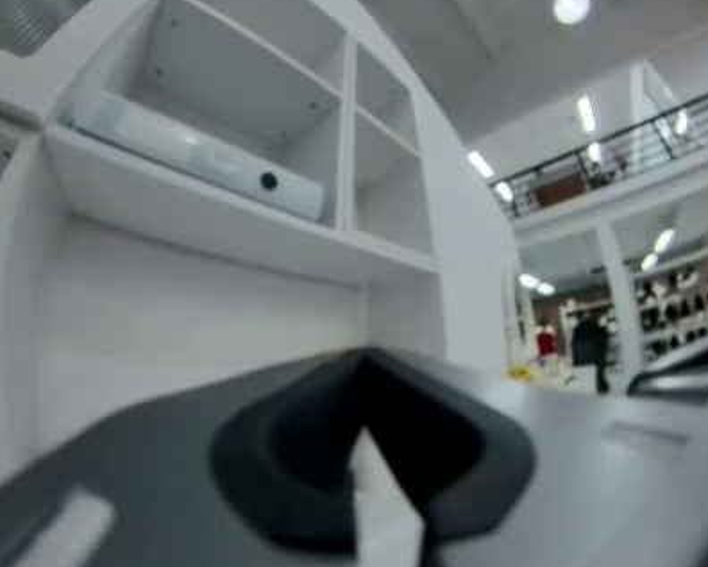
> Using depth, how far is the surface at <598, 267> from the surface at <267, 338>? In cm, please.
672.3 cm.
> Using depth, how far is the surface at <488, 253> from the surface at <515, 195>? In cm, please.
349.5 cm.
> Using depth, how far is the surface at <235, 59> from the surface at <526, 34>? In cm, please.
634.3 cm.
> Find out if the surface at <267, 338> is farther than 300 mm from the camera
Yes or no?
Yes.
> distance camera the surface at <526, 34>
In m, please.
3.242 m.
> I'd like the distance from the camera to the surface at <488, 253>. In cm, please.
164.0 cm.
